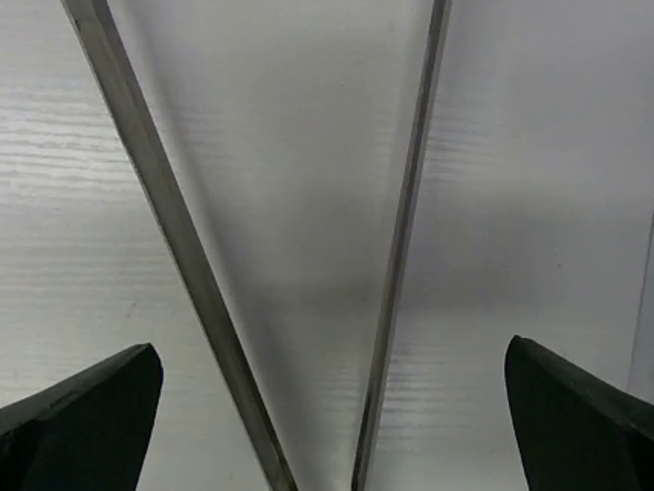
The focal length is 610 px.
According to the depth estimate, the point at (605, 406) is 9.4 centimeters from the camera.
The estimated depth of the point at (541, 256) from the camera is 19.9 centimeters.
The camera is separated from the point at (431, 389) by 20.8 centimeters.
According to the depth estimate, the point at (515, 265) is 20.0 centimeters from the camera.
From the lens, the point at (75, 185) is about 19.9 centimeters away.
